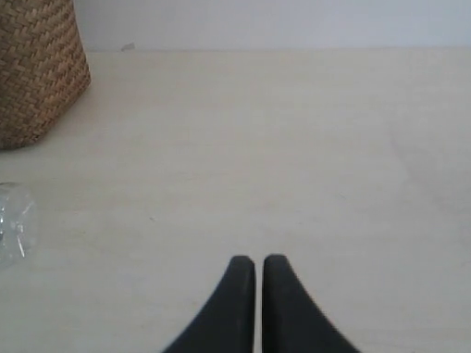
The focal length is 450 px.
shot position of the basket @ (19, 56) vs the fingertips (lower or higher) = higher
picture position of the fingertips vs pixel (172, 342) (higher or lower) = higher
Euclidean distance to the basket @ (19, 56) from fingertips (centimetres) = 41.4
